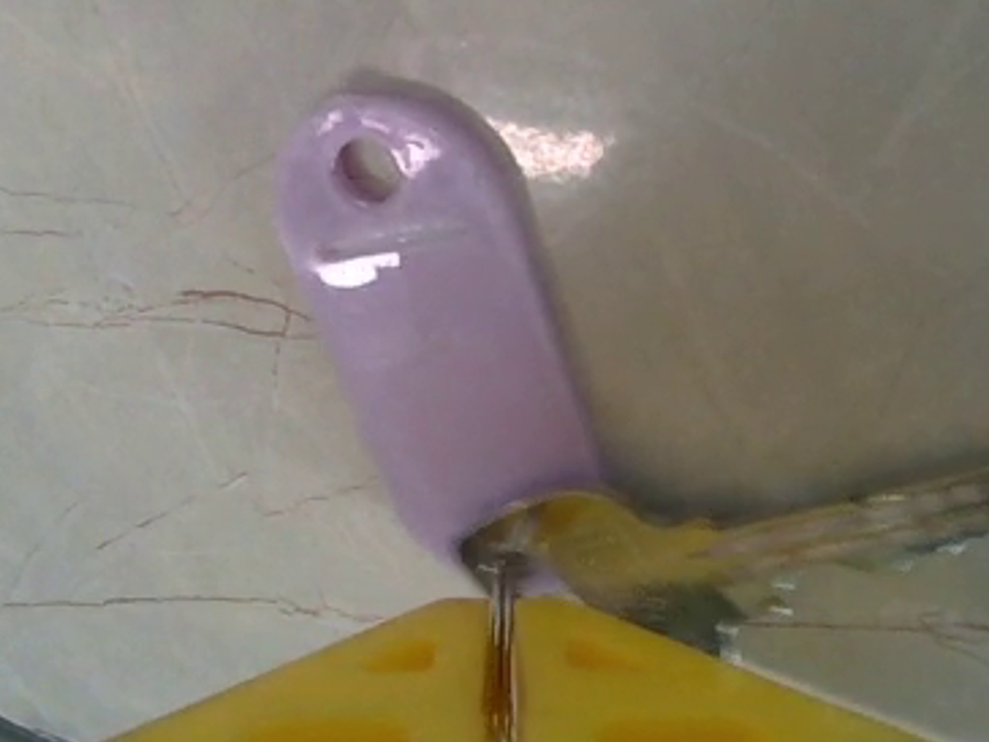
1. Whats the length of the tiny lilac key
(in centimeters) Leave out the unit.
3.8
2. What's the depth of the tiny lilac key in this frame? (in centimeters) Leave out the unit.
8.4
